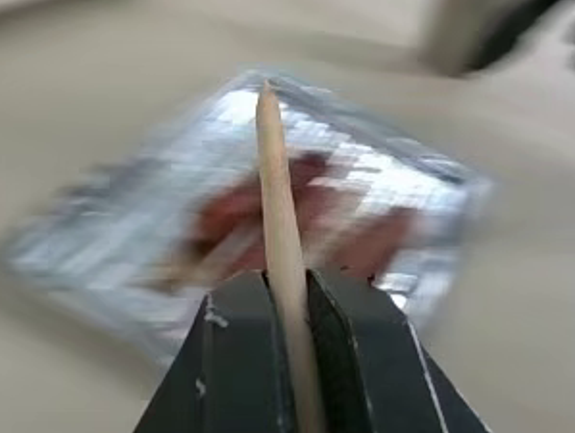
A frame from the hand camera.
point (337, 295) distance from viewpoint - 84 mm
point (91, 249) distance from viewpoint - 270 mm
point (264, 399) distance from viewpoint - 67 mm
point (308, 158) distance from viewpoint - 358 mm
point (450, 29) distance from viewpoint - 517 mm
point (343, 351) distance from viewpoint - 74 mm
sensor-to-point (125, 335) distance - 239 mm
